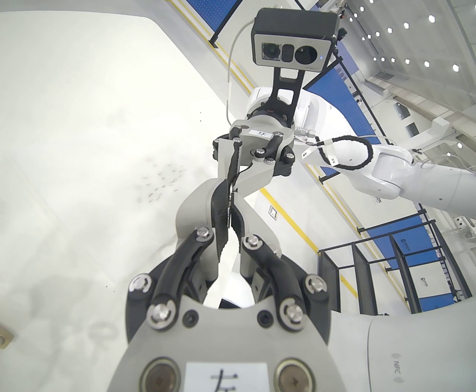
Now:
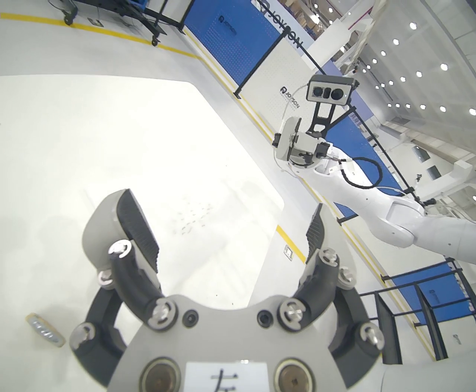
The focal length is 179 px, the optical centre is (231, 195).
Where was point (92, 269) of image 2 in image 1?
[32, 252]
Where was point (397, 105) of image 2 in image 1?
[382, 59]
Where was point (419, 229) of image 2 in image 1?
[408, 182]
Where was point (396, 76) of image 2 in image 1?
[383, 27]
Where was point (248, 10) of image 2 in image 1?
out of view
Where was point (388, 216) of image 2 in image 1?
[374, 172]
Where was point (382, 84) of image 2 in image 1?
[368, 35]
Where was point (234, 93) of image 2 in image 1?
[209, 41]
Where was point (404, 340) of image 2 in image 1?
[376, 284]
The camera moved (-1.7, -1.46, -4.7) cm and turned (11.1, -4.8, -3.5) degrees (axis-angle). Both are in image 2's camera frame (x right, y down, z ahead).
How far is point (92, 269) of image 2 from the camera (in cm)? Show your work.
Same point in image 1: (32, 252)
Lens distortion: too large to triangulate
Depth ≈ 22.3 cm
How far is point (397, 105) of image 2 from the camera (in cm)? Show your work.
Same point in image 1: (382, 59)
Lens distortion: too large to triangulate
Depth ≈ 501.7 cm
